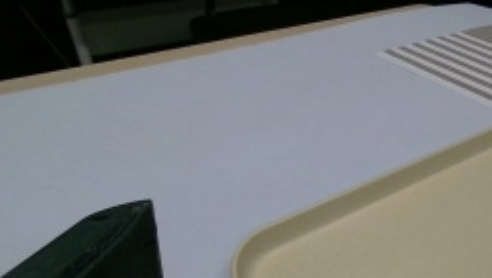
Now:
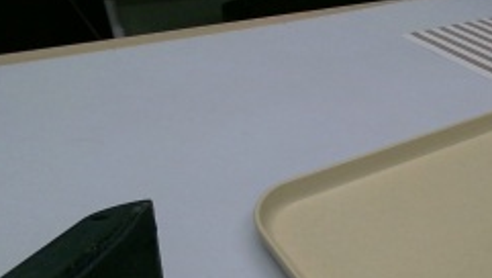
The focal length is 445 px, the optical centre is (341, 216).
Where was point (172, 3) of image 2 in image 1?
[138, 19]
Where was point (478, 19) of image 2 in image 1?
[451, 33]
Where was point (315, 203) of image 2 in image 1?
[296, 249]
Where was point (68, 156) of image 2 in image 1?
[25, 208]
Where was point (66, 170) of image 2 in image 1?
[22, 225]
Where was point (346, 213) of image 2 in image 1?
[329, 259]
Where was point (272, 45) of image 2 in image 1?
[242, 70]
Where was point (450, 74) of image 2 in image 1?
[427, 94]
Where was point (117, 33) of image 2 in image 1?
[82, 53]
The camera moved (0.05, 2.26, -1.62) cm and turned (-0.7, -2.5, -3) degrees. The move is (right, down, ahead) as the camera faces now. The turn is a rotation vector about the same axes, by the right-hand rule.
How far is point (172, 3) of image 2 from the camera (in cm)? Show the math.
In image 1: (138, 19)
Lens distortion: small
Without the rotation = (138, 19) rotated by (0.7, 2.5, 3) degrees = (170, 6)
Shift in y = 6 - 3 = 3 px, too small to triangulate
Depth by eye ≈ 167.8 cm
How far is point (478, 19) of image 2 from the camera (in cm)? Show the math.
In image 1: (451, 33)
Lens distortion: small
Without the rotation = (451, 33) rotated by (0.7, 2.5, 3) degrees = (482, 31)
Shift in y = 31 - 19 = 12 px
Pixels from centre = 31 - 216 = -185 px
Depth = (focal length × move down - pixels from centre × move ahead) / shift = (445 × 2.26 - (-185) × (-1.62)) / 12 = (1005.7 - 299.7) / 12 = 706 / 12 = 58.8 cm
